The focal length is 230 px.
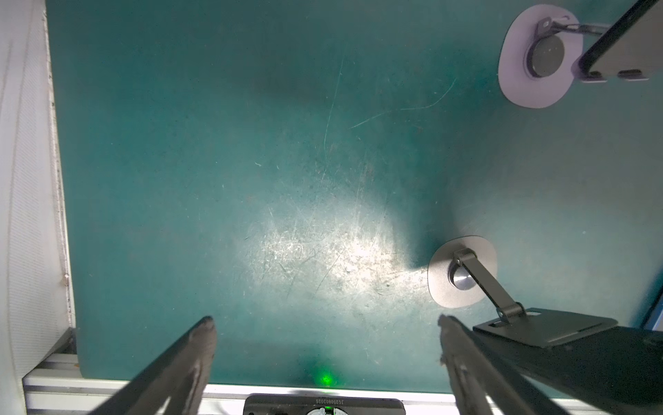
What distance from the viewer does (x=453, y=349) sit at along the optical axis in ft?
0.299

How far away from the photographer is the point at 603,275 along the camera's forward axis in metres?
0.282

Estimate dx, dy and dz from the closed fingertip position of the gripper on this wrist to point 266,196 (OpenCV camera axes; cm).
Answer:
(-5.9, -5.4, 12.7)

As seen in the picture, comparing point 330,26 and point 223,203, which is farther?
point 223,203

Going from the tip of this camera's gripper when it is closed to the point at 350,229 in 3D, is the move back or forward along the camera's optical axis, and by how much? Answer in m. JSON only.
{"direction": "forward", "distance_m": 0.143}

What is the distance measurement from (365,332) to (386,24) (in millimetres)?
292

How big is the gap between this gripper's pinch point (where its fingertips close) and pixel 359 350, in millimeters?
214

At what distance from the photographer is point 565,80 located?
0.739 ft

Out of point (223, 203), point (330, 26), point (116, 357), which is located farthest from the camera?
point (116, 357)

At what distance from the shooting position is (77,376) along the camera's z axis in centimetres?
24.6

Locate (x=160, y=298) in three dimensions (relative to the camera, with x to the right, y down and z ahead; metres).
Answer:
(-0.170, 0.092, 0.235)

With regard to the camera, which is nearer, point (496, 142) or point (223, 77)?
point (223, 77)

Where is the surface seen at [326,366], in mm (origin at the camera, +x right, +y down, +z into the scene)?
(-2, 181, 273)

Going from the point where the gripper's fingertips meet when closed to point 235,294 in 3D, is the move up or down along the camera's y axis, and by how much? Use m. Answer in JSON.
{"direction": "down", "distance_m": 0.040}

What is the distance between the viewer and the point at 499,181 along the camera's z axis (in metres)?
0.242

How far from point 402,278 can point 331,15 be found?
0.812 ft

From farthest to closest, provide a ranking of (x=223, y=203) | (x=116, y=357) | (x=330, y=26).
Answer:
(x=116, y=357) > (x=223, y=203) > (x=330, y=26)

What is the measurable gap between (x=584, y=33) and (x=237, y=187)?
312 mm

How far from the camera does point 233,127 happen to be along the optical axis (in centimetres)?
20.6

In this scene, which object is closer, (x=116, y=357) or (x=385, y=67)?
(x=385, y=67)

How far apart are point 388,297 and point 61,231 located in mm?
324

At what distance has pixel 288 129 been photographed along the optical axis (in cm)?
21.1

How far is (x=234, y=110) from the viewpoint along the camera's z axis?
20.3 cm

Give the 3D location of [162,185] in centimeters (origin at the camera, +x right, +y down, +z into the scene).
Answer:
(-15.1, -1.3, 21.1)

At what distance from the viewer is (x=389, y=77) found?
0.210 m

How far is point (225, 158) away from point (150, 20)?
112 millimetres

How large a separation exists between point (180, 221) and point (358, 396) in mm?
282
